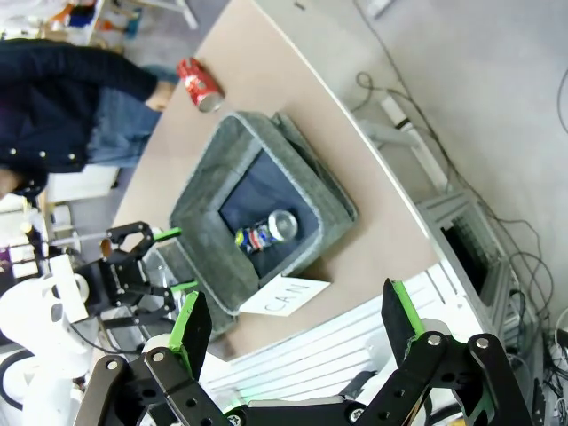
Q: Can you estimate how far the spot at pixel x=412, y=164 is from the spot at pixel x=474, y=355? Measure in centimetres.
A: Around 110.7 centimetres, point to point.
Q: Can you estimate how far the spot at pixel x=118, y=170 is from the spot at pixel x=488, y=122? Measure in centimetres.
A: Around 313.0 centimetres, point to point.
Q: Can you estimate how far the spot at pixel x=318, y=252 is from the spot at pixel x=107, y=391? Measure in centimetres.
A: Around 35.2 centimetres, point to point.
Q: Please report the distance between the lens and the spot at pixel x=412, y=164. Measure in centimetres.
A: I'd say 108.8 centimetres.
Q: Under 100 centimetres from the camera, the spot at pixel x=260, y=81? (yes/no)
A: Yes
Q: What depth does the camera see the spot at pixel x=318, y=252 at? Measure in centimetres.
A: It's roughly 41.8 centimetres from the lens.
